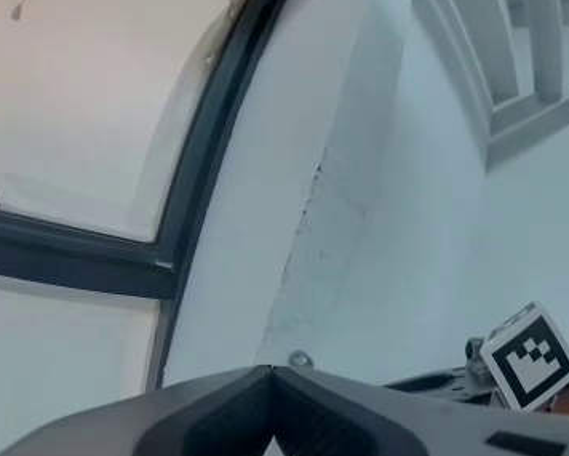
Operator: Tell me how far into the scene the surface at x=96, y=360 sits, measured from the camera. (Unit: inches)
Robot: 16.2
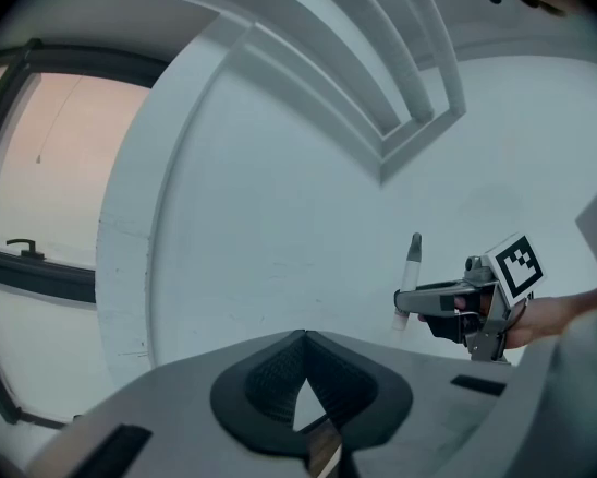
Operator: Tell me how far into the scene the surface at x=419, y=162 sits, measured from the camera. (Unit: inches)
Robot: 29.5
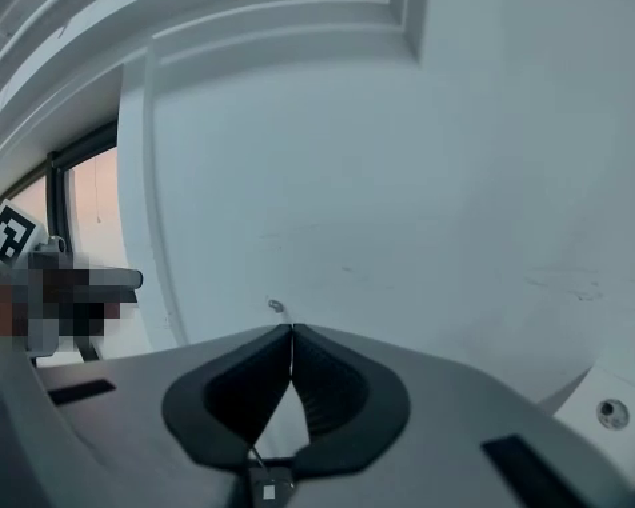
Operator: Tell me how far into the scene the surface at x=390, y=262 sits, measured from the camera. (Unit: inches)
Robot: 23.2
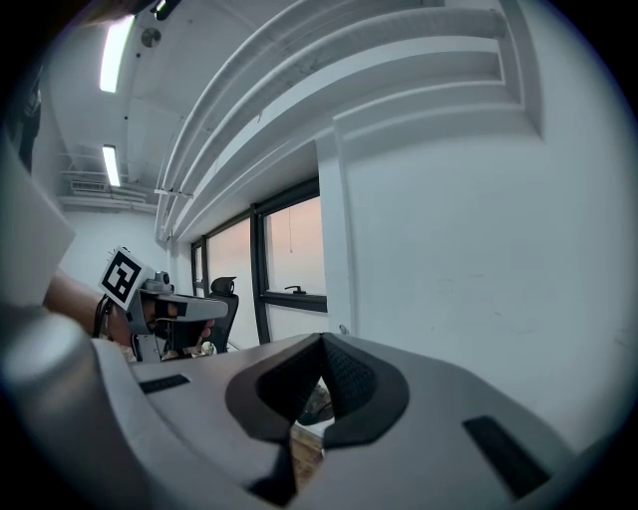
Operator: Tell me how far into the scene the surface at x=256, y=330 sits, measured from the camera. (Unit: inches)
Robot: 57.6
